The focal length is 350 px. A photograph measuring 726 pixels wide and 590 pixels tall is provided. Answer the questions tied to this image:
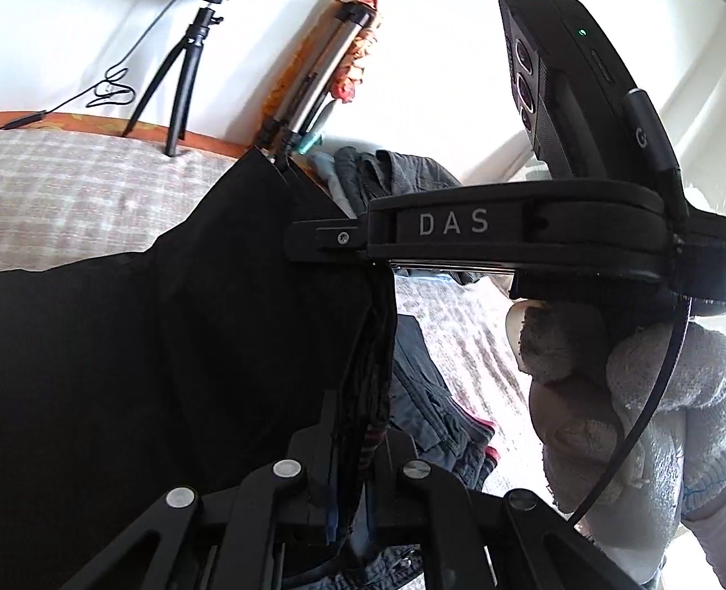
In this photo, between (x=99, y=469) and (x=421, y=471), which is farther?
(x=99, y=469)

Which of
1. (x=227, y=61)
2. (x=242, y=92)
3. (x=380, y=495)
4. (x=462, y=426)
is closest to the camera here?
(x=380, y=495)

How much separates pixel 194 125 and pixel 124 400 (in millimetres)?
476

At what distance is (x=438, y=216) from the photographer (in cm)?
8.4

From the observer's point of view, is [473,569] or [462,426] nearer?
[473,569]

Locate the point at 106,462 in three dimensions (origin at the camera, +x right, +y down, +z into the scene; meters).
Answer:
(-0.136, 0.087, 0.128)

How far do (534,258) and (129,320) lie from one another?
22.5 cm

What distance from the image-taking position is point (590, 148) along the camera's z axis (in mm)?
76

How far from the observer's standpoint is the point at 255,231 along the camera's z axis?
0.17m

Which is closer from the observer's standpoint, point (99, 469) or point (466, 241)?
point (466, 241)

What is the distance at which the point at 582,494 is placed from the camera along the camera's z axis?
8.6 cm

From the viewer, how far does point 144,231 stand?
0.878 ft

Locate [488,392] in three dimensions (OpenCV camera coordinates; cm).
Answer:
(15.8, 12.0, 39.9)

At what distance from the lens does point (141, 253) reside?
23.2 centimetres

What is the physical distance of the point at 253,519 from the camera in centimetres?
5.7

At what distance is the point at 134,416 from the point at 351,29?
518 mm

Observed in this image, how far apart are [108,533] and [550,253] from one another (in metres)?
0.21

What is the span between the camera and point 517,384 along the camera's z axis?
0.46 meters

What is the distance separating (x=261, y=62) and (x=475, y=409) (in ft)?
1.87

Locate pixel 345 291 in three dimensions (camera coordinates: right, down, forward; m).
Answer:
(-0.008, -0.001, 0.153)

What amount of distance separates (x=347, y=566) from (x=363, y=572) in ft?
0.04

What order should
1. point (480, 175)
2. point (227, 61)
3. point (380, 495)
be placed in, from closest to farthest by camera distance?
1. point (380, 495)
2. point (227, 61)
3. point (480, 175)

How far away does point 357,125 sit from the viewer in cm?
58.5
